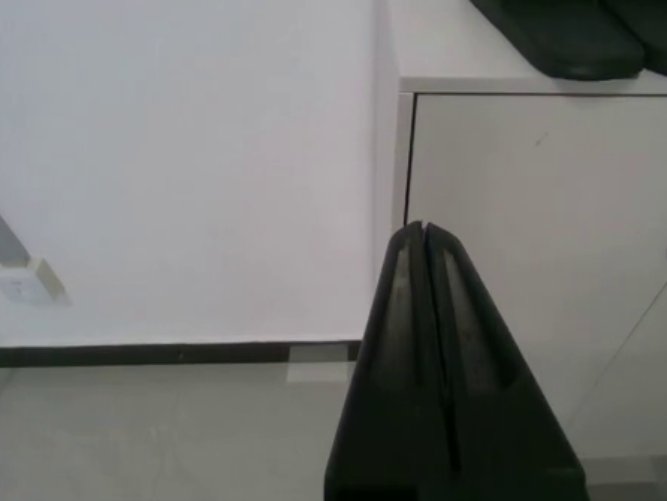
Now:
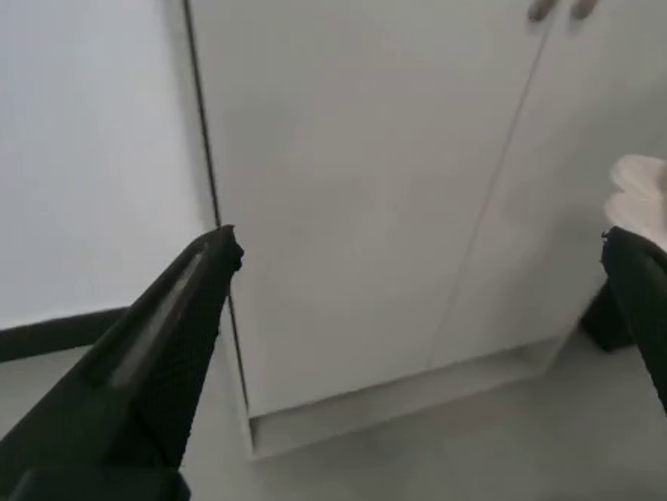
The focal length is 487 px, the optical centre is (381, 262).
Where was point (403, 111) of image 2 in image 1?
[564, 299]
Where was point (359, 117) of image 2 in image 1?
[527, 301]
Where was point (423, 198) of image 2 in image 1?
[570, 350]
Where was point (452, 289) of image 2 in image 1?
[583, 409]
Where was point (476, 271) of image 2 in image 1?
[608, 399]
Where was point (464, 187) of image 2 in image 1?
[608, 345]
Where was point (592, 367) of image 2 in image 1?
out of view
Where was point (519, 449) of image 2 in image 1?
out of view
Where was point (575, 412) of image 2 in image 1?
out of view
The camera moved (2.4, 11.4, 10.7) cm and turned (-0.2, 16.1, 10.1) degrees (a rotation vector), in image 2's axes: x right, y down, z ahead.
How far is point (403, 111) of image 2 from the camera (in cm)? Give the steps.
In image 1: (564, 299)
Lens distortion: small
Without the rotation = (564, 299) rotated by (0.2, -16.1, -10.1) degrees = (423, 276)
Disparity in y = 276 - 111 = 165 px
Pixels from centre = 276 - 262 = 14 px
Depth = (focal length * move down - pixels from centre * move ahead) / disparity = (487 * 11.4 - 14 * 10.7) / 165 = (5551.8 - 149.8) / 165 = 5402 / 165 = 32.7 cm
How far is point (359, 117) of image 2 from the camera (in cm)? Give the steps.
In image 1: (527, 301)
Lens distortion: small
Without the rotation = (527, 301) rotated by (0.2, -16.1, -10.1) degrees = (391, 284)
Disparity in y = 284 - 117 = 167 px
Pixels from centre = 284 - 262 = 22 px
Depth = (focal length * move down - pixels from centre * move ahead) / disparity = (487 * 11.4 - 22 * 10.7) / 167 = (5551.8 - 235.4) / 167 = 5316.4 / 167 = 31.8 cm
